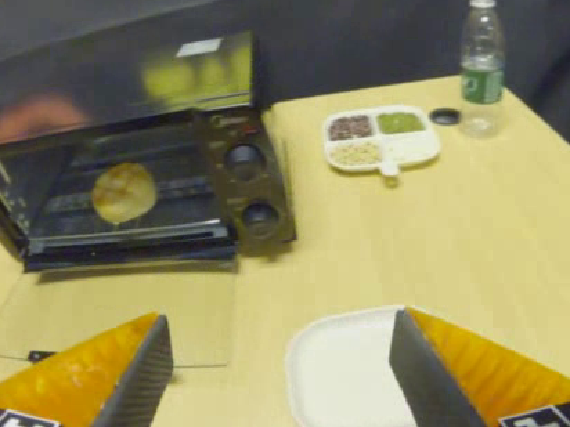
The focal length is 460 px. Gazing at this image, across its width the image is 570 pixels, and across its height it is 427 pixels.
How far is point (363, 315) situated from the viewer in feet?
1.33

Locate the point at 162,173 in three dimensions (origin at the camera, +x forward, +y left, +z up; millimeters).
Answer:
(557, 158, 56)

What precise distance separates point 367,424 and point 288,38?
824 mm

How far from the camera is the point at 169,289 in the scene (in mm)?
469

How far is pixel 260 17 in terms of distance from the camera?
2.757ft

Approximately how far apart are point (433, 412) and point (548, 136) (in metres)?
0.60

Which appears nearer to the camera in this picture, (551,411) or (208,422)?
(551,411)

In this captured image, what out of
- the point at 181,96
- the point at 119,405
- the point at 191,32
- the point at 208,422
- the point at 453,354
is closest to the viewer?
the point at 119,405

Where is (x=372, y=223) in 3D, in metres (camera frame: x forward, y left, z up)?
(0.503, -0.100, -0.014)

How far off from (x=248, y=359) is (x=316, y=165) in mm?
324

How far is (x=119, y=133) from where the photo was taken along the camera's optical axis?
37.5 cm

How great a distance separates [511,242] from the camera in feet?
1.43

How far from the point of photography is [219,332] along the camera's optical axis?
0.42 metres

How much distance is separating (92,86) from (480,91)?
504mm

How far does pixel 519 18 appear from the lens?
0.80 metres

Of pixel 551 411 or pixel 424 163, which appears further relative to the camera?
pixel 424 163

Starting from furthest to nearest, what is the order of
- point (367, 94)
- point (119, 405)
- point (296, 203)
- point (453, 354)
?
point (367, 94) → point (296, 203) → point (453, 354) → point (119, 405)

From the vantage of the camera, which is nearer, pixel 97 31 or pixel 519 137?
pixel 519 137

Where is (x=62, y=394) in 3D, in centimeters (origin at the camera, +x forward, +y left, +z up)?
(9.6, 5.6, -5.5)

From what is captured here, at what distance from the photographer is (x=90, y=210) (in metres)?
0.52

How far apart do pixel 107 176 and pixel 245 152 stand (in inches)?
8.42

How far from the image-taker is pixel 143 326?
14.2 cm

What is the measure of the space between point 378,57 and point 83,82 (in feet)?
2.08
